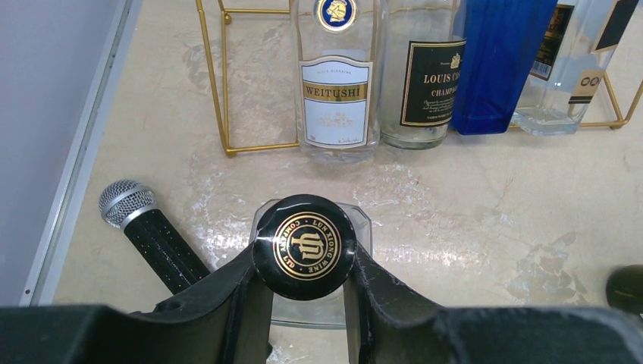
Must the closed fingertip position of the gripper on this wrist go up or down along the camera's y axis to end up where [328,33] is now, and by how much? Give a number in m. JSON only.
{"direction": "up", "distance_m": 0.145}

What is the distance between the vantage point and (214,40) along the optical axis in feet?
1.375

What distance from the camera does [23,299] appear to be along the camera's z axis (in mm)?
339

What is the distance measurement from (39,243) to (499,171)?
544mm

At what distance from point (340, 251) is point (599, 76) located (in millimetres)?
398

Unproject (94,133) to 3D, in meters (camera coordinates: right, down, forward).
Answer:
(-0.274, -0.060, 0.380)

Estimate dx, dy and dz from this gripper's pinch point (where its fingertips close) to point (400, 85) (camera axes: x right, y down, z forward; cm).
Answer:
(7.9, -11.9, 16.1)

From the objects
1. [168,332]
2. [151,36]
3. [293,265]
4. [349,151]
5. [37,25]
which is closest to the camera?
[168,332]

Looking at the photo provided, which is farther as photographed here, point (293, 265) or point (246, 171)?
point (246, 171)

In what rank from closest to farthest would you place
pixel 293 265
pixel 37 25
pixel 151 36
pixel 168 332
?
pixel 168 332 < pixel 293 265 < pixel 37 25 < pixel 151 36

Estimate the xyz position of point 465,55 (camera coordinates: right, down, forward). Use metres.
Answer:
(0.142, -0.132, 0.331)

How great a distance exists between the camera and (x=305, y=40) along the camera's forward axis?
27.1cm

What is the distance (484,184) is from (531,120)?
9.0cm

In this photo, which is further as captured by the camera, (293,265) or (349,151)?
(349,151)

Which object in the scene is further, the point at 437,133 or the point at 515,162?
the point at 515,162

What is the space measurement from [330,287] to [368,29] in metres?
0.229

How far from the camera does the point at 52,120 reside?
0.374 m

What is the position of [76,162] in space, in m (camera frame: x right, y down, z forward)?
(-0.292, -0.026, 0.377)

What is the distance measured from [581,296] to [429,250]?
18.6 cm

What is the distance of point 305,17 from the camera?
26.3 cm

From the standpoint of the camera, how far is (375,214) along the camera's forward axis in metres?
0.378

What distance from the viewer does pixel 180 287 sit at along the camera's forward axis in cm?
30.9

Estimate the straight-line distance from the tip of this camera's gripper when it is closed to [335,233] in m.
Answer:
0.043

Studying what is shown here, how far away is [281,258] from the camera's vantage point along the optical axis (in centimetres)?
10.5

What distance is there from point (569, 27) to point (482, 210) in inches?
8.13

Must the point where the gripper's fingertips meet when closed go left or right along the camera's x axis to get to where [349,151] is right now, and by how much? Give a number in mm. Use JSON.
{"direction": "right", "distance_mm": 31}

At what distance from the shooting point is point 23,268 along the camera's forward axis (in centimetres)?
34.4
